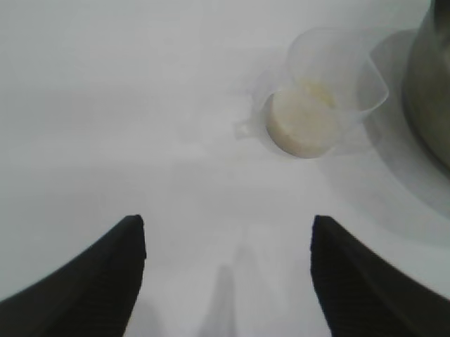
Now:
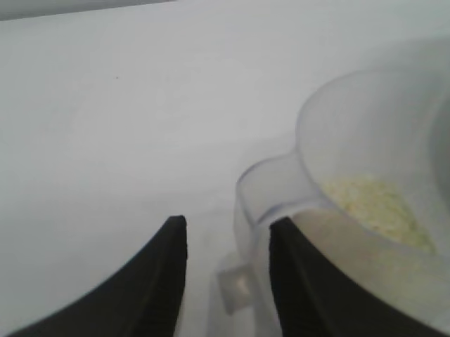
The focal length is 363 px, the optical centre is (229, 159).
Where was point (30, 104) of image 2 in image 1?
out of view
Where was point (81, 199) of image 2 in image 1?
[154, 69]
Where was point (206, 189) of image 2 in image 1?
[228, 76]
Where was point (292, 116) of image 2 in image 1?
[285, 37]
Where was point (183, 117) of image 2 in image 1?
[215, 25]
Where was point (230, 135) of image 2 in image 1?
[245, 43]
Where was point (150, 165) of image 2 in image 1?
[195, 55]
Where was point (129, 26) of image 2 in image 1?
out of view
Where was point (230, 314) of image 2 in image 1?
[238, 140]
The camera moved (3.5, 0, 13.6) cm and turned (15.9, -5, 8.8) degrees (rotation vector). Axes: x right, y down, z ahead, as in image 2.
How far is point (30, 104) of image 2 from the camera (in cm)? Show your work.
Same point in image 1: out of view, so can't triangulate
Depth by eye ≈ 23.6 cm
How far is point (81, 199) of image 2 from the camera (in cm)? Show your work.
Same point in image 1: (154, 69)
Lens distortion: small
Without the rotation = (154, 69) rotated by (-15.9, 5, -8.8) degrees = (183, 181)
Disparity in x = 183 - 81 = 102 px
Pixels from centre = 183 - 229 = -46 px
Depth = (focal length · move right - pixels from centre · move ahead) / disparity = (363 · 3.5 - (-46) · 13.6) / 102 = (1270.5 - (-625.6)) / 102 = 1896.1 / 102 = 18.6 cm
